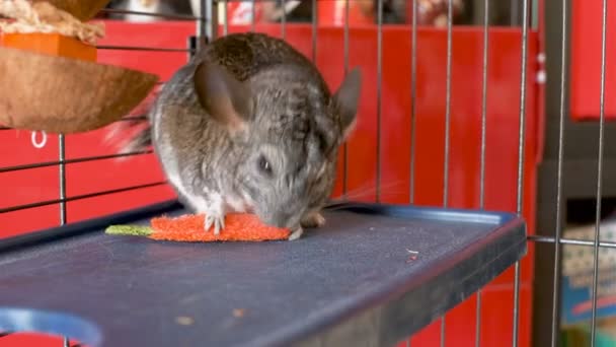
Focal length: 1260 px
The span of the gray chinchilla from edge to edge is 135 mm.
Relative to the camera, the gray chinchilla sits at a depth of 868 mm.
